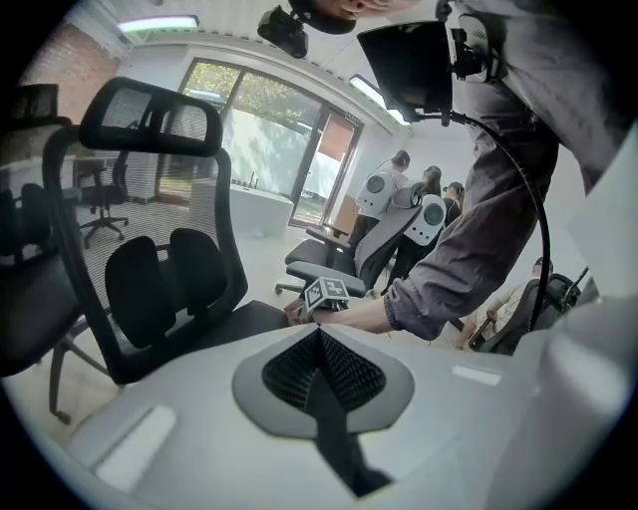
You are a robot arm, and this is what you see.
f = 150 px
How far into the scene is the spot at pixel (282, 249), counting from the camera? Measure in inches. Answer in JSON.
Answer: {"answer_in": 78.0}
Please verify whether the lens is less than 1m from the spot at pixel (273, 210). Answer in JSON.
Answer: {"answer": false}
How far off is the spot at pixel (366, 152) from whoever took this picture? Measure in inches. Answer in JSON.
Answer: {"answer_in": 108.7}
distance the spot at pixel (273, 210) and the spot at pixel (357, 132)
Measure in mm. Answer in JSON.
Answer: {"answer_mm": 2526}
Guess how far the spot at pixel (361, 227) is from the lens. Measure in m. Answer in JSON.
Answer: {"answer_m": 1.594}
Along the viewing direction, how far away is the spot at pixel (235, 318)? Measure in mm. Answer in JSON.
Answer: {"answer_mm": 444}
